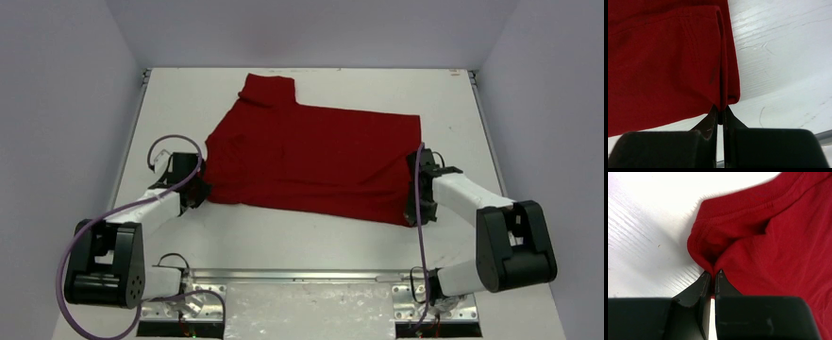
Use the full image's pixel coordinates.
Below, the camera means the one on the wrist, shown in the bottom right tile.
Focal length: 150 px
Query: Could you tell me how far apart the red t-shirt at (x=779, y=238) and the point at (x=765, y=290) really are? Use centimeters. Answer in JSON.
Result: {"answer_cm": 7.0}
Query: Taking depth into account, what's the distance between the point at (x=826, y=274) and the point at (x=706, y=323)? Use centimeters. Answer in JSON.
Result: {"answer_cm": 21.5}
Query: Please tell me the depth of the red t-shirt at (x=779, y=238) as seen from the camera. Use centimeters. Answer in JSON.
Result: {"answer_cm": 18.2}
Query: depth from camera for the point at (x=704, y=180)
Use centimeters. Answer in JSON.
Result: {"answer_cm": 13.7}
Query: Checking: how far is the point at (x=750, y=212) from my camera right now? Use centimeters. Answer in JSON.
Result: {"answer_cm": 15.6}
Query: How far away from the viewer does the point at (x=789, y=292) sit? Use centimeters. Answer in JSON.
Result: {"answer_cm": 21.2}
